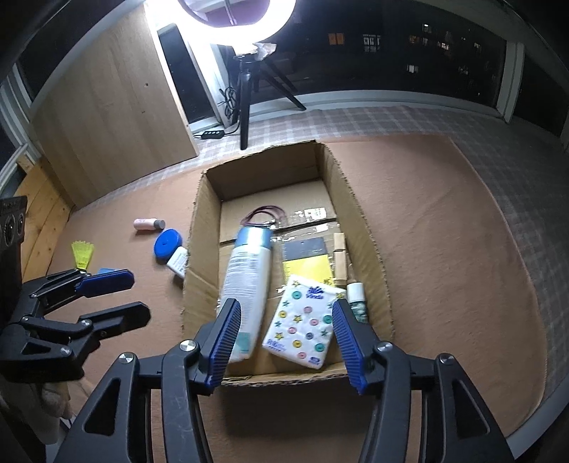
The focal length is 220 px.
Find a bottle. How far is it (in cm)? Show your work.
Pixel: (245, 283)
Edge pixels: (221, 289), (266, 298)
Size in pixels = sqrt((266 - 221)^2 + (298 - 289)^2) = 46 px
True size ≈ 4.6 cm
Distance from the camera = focal length * true size / size in pixels = 220 * 4.6 / 46 = 22.0 cm
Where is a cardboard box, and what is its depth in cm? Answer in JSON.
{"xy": [301, 177], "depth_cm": 30.1}
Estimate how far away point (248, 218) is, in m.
0.289
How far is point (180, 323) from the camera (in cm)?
23.7
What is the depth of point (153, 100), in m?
0.315
